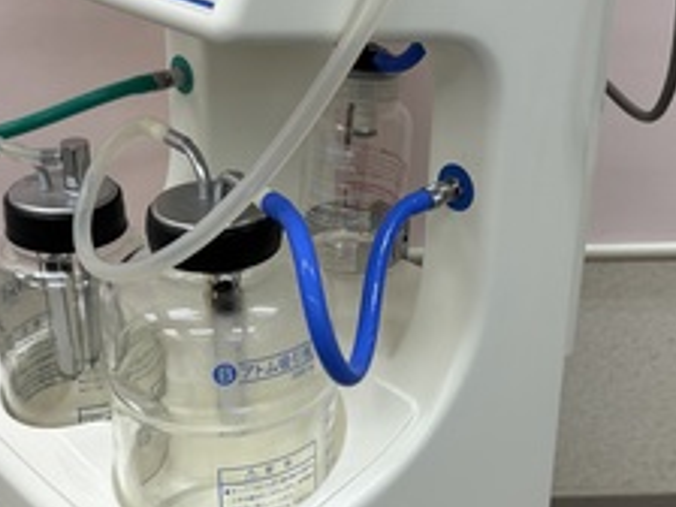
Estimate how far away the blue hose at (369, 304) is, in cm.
77.9
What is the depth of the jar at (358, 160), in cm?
88.8
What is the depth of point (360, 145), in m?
0.85
